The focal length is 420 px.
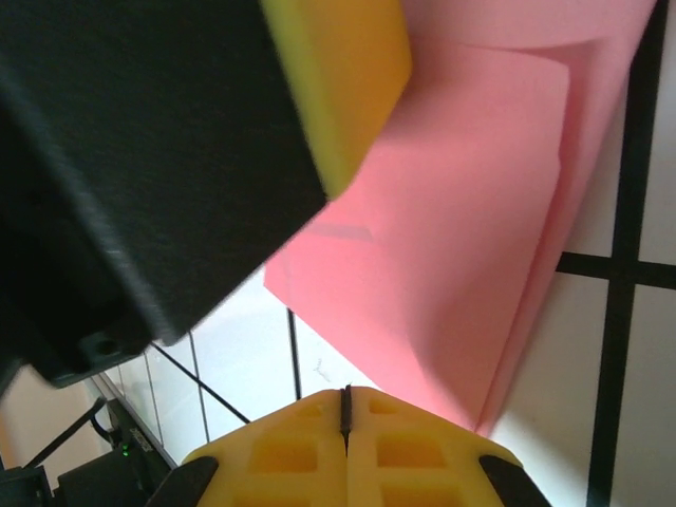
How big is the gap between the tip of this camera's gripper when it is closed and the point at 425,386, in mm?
27

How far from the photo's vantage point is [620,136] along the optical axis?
0.066 metres

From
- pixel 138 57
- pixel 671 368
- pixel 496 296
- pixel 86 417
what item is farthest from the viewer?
pixel 86 417

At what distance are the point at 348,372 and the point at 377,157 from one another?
0.068m

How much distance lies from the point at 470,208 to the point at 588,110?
28 millimetres

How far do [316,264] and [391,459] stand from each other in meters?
0.072

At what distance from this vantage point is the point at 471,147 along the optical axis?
0.086m

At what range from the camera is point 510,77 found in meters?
0.077

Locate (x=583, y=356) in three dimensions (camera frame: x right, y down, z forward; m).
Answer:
(0.046, 0.019, 0.078)

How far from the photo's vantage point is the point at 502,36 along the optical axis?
0.076m

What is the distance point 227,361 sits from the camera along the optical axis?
20.2cm

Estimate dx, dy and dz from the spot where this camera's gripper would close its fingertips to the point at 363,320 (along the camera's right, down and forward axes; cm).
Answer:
(0.6, -1.6, 2.9)

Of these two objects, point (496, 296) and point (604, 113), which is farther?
point (496, 296)

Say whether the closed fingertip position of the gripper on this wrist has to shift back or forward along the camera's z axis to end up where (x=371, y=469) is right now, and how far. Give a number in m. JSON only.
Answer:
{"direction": "back", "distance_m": 0.034}

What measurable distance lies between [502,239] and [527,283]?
0.010 m

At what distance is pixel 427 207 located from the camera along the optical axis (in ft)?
0.318

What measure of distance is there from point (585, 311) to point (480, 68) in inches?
1.98

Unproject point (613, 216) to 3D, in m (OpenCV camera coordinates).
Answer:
(0.046, -0.007, 0.070)

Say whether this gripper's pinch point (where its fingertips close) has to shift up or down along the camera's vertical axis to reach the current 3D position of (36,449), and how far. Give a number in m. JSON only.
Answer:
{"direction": "down", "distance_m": 0.237}

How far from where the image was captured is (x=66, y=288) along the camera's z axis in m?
0.063

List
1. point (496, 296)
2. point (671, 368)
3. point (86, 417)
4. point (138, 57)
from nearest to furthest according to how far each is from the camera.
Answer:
point (138, 57) → point (671, 368) → point (496, 296) → point (86, 417)

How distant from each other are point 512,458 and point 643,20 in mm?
68

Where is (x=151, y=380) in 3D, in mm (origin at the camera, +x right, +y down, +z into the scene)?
(-142, 94, 317)

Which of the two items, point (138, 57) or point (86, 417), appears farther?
point (86, 417)

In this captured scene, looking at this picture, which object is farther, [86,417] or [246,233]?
[86,417]

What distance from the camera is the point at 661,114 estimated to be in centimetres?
6.2

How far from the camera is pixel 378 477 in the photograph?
0.189ft
